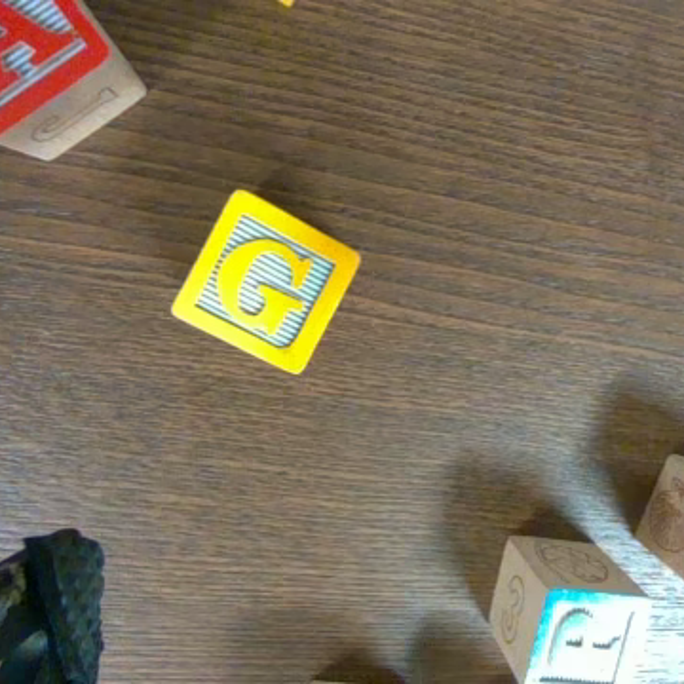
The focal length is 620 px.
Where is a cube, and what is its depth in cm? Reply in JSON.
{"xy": [570, 607], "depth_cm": 15.7}
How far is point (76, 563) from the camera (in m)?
0.083
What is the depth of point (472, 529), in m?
0.182
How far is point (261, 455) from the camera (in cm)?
16.8
